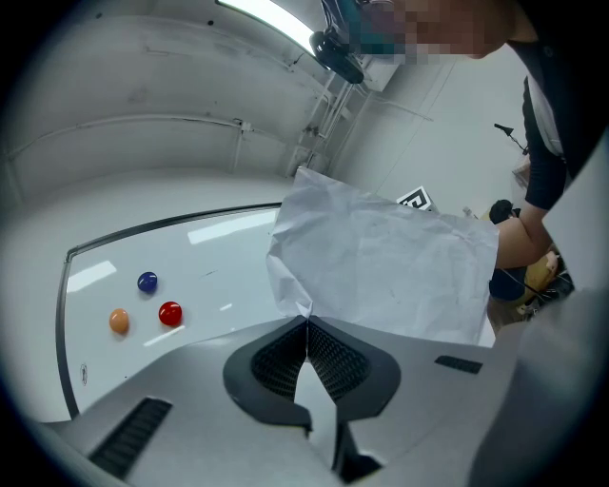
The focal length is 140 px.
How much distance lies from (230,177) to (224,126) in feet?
1.639

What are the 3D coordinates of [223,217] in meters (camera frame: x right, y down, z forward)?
(-0.167, -0.056, 0.274)

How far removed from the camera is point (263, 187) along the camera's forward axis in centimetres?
141.0

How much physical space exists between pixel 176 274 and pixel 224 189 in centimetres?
117.5

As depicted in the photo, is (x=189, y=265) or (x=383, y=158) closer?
(x=189, y=265)

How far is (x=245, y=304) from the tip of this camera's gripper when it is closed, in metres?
0.113

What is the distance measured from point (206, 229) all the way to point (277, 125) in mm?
1894

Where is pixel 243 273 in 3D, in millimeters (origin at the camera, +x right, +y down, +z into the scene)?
(-92, 44, 208)

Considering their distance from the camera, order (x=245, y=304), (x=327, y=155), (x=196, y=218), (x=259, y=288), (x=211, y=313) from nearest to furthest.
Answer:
(x=211, y=313), (x=245, y=304), (x=259, y=288), (x=196, y=218), (x=327, y=155)

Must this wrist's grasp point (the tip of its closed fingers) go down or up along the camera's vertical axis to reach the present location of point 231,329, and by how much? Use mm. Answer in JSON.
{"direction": "down", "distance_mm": 50}

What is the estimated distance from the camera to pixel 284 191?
1.545m

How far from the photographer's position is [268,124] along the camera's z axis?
1389 mm

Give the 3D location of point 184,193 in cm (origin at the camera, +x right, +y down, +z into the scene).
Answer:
(-87.8, -37.5, 84.8)

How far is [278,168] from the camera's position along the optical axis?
6.029 ft

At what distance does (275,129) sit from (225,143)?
26.87 inches

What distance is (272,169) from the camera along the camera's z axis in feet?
5.869

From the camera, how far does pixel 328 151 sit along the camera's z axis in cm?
217.4

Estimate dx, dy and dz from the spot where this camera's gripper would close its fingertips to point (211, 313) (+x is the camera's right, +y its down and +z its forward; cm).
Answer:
(-12.2, 3.3, 4.1)

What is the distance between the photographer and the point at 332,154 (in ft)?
7.431

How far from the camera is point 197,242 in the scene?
8.29 inches

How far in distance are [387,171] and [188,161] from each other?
2.527 m

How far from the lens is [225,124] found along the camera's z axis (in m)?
0.958

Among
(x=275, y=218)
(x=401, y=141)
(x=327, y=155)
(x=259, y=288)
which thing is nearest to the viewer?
(x=259, y=288)

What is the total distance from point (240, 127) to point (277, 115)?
62.0 cm

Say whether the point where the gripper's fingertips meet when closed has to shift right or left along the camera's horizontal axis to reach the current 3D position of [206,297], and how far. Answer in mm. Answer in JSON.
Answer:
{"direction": "left", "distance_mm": 135}

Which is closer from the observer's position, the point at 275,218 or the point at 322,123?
the point at 275,218

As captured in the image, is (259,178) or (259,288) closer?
(259,288)
